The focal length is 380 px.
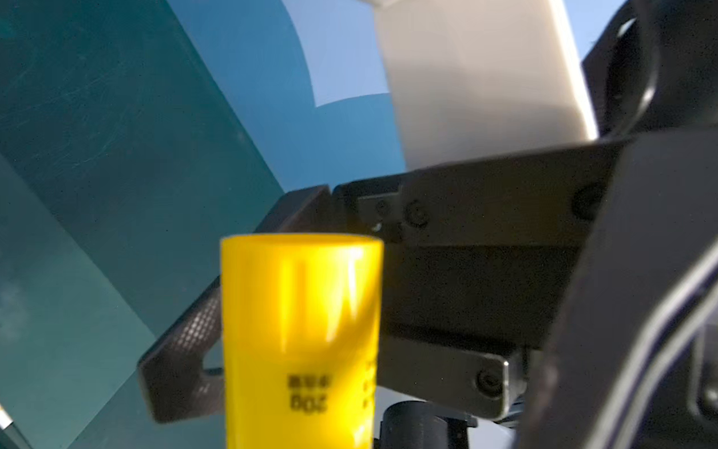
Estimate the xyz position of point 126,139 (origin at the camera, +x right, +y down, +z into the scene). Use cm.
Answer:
(-20.2, -6.9, 31.4)

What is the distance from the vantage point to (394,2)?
10.1 cm

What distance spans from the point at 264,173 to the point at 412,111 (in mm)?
406

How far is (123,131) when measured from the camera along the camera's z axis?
1.031 feet

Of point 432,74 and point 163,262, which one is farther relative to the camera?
point 163,262

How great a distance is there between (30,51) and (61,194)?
0.367 feet

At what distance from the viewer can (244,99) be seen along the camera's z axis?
49.2 centimetres

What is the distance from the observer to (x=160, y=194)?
0.324 metres

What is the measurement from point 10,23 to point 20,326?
0.708 feet

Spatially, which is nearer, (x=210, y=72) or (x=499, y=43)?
(x=499, y=43)

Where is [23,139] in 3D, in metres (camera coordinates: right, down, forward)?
(-0.229, -0.055, 0.235)

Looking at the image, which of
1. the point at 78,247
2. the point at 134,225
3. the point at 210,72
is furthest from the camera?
the point at 210,72

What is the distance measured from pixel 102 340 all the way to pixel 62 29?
0.810ft

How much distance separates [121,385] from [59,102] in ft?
0.679

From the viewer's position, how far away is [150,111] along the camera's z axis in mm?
354

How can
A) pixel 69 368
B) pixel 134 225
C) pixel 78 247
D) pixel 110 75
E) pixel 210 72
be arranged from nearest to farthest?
pixel 69 368, pixel 78 247, pixel 134 225, pixel 110 75, pixel 210 72

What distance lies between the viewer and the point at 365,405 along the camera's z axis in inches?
2.48

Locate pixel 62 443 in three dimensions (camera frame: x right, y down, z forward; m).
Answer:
(-0.171, 0.118, 0.186)

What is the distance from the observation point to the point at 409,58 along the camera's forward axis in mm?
106

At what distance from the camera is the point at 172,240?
31.5cm

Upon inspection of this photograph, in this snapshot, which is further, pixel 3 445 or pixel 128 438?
pixel 128 438

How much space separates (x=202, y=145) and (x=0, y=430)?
0.301 m

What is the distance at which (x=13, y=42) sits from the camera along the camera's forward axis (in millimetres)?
257
